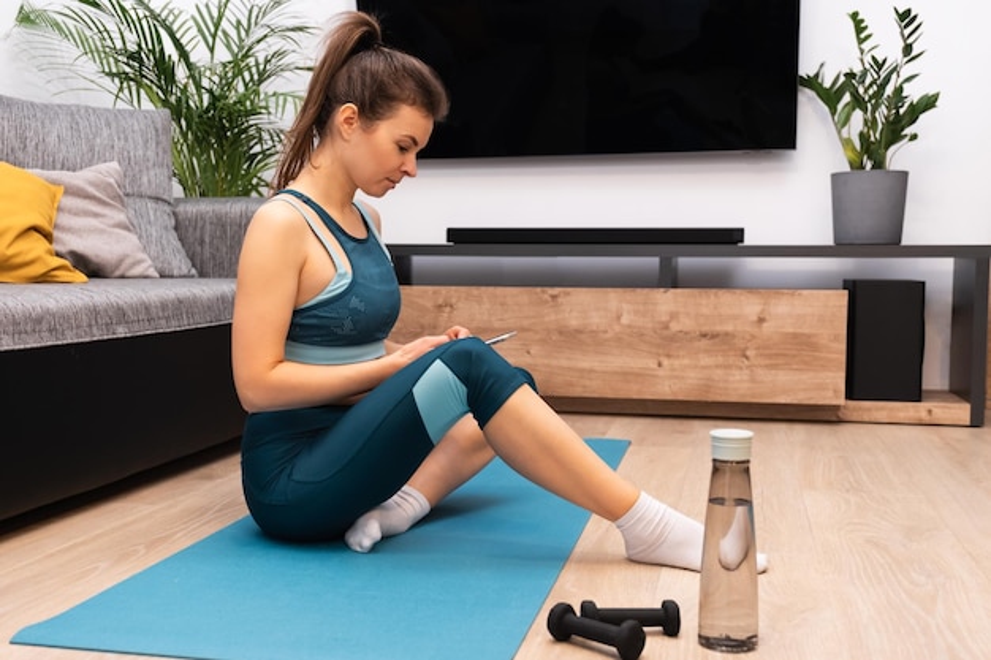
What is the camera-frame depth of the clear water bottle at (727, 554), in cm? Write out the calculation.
Edges: (740, 428), (725, 651)
Actual span parallel to the image plane ≈ 27.3 cm
Span in pixels = √((740 − 725)² + (651 − 428)²) = 224 px
Focal length ≈ 1070 px
Depth = focal length × actual span / span in pixels = 1070 × 27.3 / 224 = 130.4 cm
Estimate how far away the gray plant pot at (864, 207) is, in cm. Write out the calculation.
Edges: (831, 207), (905, 207)
Actual span parallel to the image plane ≈ 22.2 cm
Span in pixels = 905 − 831 = 74 px
Depth = focal length × actual span / span in pixels = 1070 × 22.2 / 74 = 321.0 cm
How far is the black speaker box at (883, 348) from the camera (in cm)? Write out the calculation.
Edges: (883, 279), (883, 401)
Actual span parallel to the image plane ≈ 35.8 cm
Span in pixels = 401 − 279 = 122 px
Depth = focal length × actual span / span in pixels = 1070 × 35.8 / 122 = 314.0 cm
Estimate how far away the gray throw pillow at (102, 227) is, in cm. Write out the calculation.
Edges: (30, 170), (158, 277)
Actual span parallel to the image plane ≈ 42.1 cm
Span in pixels = √((158 − 30)² + (277 − 170)²) = 167 px
Depth = focal length × actual span / span in pixels = 1070 × 42.1 / 167 = 269.7 cm
